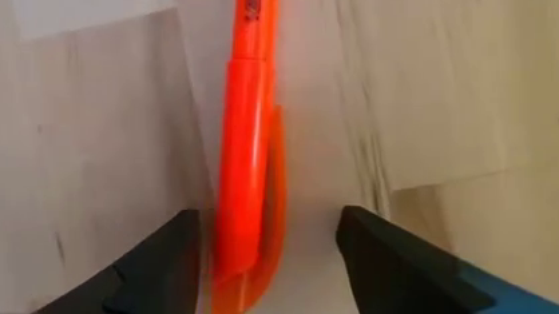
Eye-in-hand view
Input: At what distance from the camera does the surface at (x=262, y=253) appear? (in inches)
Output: ~3.8in
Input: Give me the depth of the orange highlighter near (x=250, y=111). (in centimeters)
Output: ~8.7cm
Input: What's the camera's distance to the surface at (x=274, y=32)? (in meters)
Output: ~0.090m
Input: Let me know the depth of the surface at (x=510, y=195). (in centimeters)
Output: ~10.2cm
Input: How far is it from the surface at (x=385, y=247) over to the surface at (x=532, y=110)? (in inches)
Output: ~1.9in
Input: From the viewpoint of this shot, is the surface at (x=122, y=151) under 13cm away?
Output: Yes
